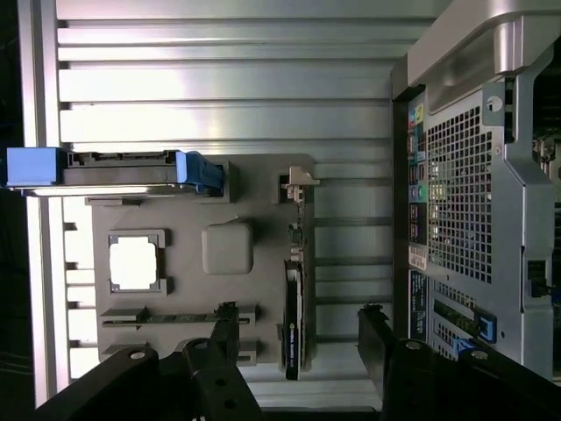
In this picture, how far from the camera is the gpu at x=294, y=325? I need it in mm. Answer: Roughly 268 millimetres
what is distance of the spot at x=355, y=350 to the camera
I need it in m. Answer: Roughly 0.350 metres
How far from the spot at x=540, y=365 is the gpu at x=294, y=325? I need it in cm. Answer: Roughly 15.4 centimetres
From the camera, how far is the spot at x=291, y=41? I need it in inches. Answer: Roughly 13.3 inches
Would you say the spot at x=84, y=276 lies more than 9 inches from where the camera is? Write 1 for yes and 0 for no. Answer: 1
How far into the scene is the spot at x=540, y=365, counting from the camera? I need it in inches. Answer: Roughly 7.1 inches
